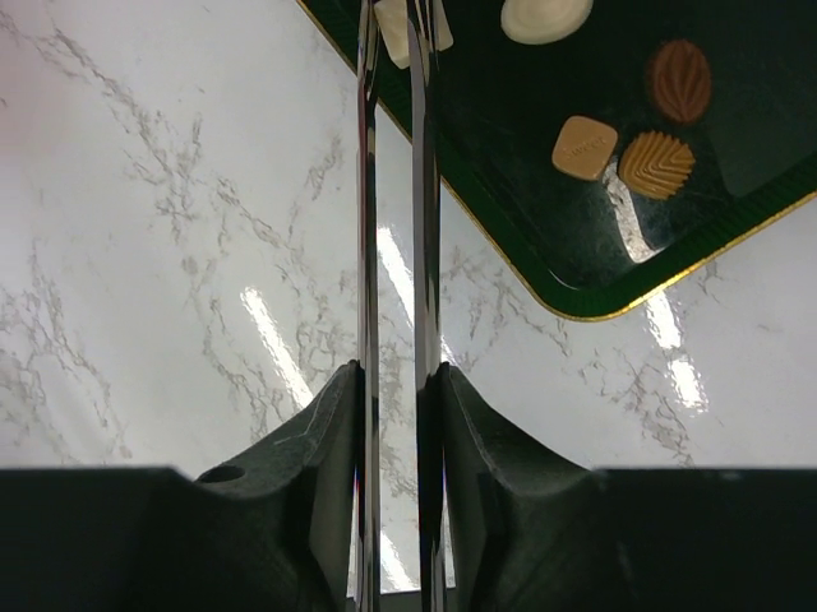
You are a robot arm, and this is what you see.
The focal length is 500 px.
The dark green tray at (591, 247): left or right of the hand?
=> Right.
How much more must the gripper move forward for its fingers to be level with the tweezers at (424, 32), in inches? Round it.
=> 4 inches.
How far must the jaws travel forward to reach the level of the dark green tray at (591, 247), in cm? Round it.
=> 10 centimetres.
